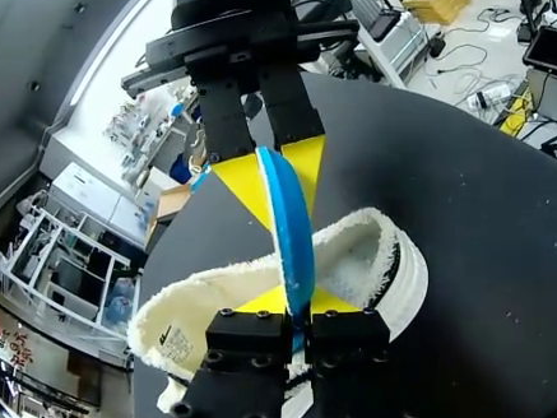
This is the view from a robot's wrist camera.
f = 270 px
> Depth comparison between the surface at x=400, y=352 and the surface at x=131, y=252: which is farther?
The surface at x=131, y=252
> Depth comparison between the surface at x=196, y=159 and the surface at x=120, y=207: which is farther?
The surface at x=120, y=207
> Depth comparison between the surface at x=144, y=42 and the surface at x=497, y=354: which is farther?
The surface at x=144, y=42
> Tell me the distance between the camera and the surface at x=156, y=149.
4.02 m
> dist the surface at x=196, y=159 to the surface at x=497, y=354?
1.34 m
